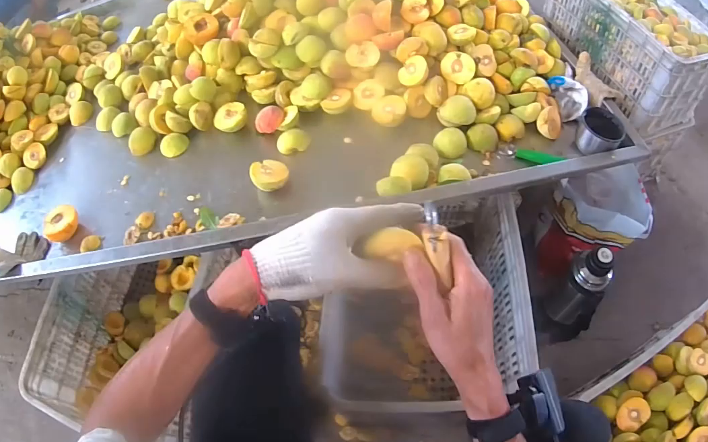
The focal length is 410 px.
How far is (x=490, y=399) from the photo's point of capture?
0.335 m

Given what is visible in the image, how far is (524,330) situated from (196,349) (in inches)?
21.90

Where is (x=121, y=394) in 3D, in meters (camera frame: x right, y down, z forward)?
(-0.214, 0.162, 0.312)

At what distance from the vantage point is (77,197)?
0.695m

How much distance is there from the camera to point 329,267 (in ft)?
1.136

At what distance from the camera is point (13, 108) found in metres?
0.744

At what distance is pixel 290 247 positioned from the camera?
0.344 meters

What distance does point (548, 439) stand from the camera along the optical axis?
33.2 cm

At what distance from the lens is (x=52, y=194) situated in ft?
2.307

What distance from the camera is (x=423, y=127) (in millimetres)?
769

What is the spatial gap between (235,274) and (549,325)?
817 mm

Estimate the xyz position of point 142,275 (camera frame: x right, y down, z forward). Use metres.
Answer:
(-0.579, 0.156, 1.022)

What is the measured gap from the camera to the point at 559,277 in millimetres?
853

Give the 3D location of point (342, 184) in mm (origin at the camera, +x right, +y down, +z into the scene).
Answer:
(-18, -61, 689)
